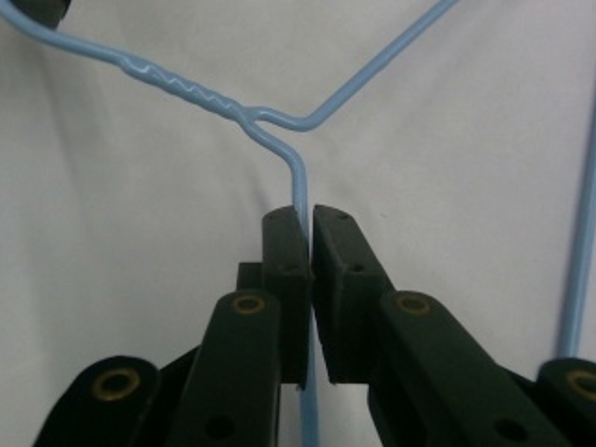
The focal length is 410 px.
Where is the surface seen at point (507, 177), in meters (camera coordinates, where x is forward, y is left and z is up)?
(0.150, -0.075, 0.016)

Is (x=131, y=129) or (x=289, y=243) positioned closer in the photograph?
(x=289, y=243)

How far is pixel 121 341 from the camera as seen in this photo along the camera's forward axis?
13.5cm

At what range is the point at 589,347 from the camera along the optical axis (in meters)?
0.132

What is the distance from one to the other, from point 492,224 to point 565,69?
72 mm

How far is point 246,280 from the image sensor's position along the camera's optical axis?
85mm

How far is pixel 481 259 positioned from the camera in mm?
141

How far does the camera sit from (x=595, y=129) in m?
0.155

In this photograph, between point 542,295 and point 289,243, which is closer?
point 289,243

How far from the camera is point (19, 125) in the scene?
0.164 meters

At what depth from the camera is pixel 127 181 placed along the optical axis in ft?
0.505

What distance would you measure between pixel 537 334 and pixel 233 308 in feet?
0.358

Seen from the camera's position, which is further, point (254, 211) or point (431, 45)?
point (431, 45)

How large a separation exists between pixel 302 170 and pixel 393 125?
1.55 inches

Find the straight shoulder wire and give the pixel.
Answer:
(300,190)

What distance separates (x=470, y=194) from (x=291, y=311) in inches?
3.87

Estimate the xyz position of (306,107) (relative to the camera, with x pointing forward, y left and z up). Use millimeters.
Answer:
(162, -3, 46)

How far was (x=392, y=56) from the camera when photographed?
168mm
